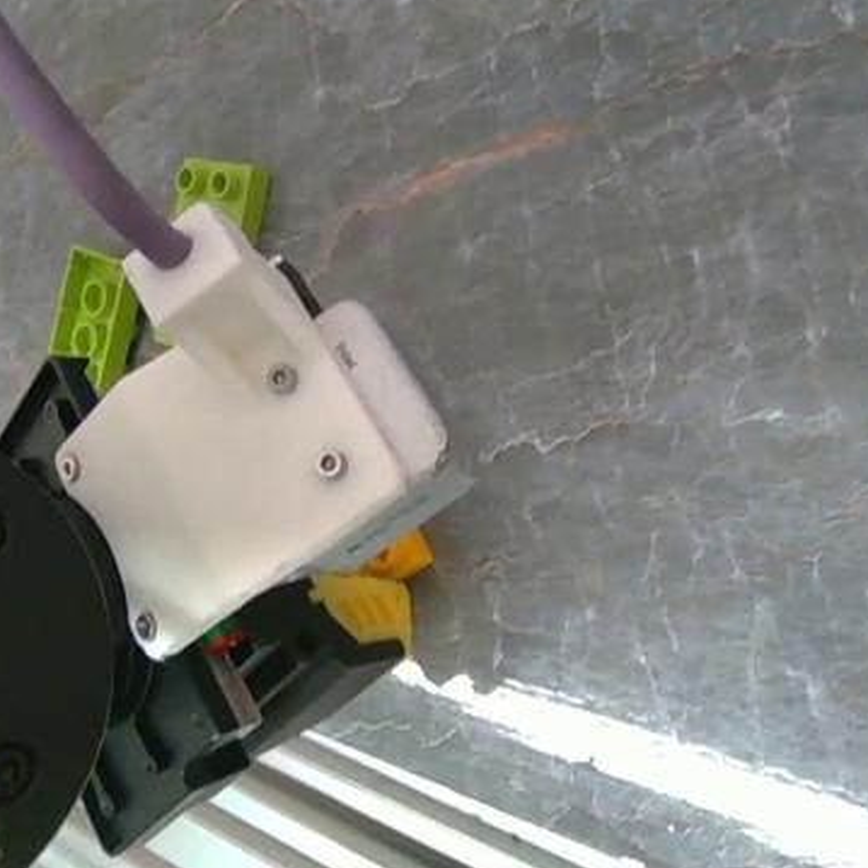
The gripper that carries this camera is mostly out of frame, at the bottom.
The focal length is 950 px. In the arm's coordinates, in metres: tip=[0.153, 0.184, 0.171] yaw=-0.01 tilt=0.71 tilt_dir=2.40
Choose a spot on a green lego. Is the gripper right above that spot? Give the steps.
Green lego: pixel (93, 325)
Spot straight below the gripper: (805, 619)
Error right in the image ≈ -0.242 m
Error up in the image ≈ 0.090 m
Image right, in the arm's axes = (cos(yaw), sin(yaw)) = (cos(-0.01), sin(-0.01)) = (1.000, -0.010)
Image up, in the arm's axes = (-sin(yaw), cos(yaw)) = (0.010, 1.000)
Move = error right × image right + error up × image up = -0.242 × (1.000, -0.010) + 0.090 × (0.010, 1.000) = (-0.241, 0.092) m
Target = tip + move = (0.153, 0.184) + (-0.241, 0.092) = (-0.088, 0.276) m
Distance to move = √((-0.241)² + 0.092²) = 0.258 m
Lined up (within 0.02 m)? 0.258 ≥ 0.02, so no
